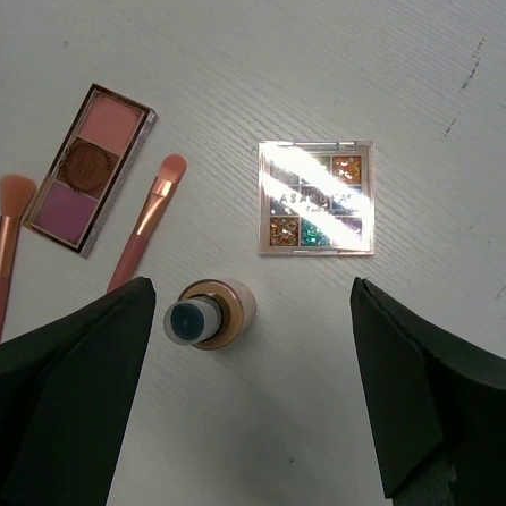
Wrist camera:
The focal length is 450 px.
Judging by the photo, are the gripper fingertips left of the palette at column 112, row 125 or right of it? Answer: right
Will the fingertips stop short of the palette if the gripper is pushed forward 4 inches? Yes or no? Answer: yes
